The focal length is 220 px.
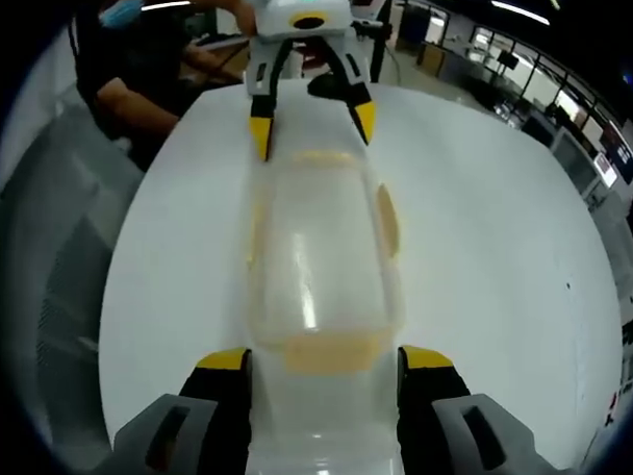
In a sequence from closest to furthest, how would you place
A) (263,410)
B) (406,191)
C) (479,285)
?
(263,410)
(479,285)
(406,191)

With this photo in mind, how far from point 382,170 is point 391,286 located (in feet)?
0.435

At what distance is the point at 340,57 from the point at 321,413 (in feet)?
0.947

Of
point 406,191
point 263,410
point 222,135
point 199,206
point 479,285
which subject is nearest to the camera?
point 263,410

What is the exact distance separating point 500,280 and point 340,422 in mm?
197

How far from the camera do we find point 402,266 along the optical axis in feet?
0.554

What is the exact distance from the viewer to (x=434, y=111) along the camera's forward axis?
1.137 feet

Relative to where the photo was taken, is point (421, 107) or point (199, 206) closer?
point (199, 206)

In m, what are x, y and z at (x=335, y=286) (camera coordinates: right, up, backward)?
(0.014, -0.036, -0.157)

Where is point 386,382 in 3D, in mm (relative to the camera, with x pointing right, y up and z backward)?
(48, -100, -122)

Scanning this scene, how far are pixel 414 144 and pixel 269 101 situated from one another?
200mm

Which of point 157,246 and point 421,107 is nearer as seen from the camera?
point 157,246

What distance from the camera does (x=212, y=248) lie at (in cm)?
17.0

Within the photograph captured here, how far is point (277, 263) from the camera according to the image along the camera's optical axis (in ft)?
0.543

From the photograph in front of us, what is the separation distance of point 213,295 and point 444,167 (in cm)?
29.5

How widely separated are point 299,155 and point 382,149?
0.103 metres

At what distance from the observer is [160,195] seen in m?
0.200

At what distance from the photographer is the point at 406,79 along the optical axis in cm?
255.3

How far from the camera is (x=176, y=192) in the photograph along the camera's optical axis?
0.202m

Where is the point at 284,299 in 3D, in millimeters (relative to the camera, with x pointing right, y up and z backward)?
(-23, -44, -151)

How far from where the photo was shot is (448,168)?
0.803 feet

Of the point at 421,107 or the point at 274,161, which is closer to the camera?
the point at 274,161

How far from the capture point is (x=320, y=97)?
324 millimetres
